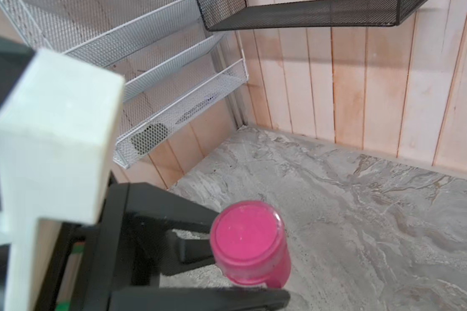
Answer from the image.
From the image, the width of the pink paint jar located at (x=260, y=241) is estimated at 3.1 cm.
